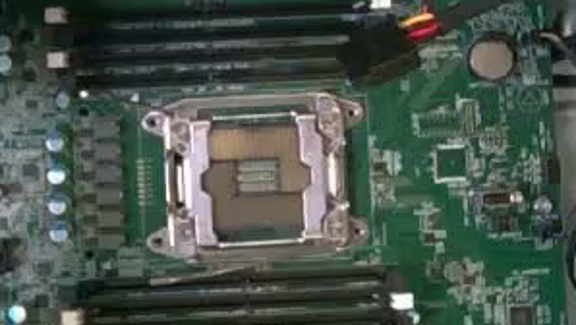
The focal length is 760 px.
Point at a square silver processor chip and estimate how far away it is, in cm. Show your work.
Pixel: (254, 159)
Edge pixels: (166, 180), (344, 174)
Size in pixels = √((344 − 166)² + (180 − 174)²) = 178 px
Physical size ≈ 8.3 cm
Distance = focal length × physical size / size in pixels = 760 × 8.3 / 178 = 35.4 cm
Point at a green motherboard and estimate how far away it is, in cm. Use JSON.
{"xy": [132, 273], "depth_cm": 35.8}
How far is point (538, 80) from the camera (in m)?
0.362
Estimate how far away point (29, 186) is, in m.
0.359
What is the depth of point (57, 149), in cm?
35.3
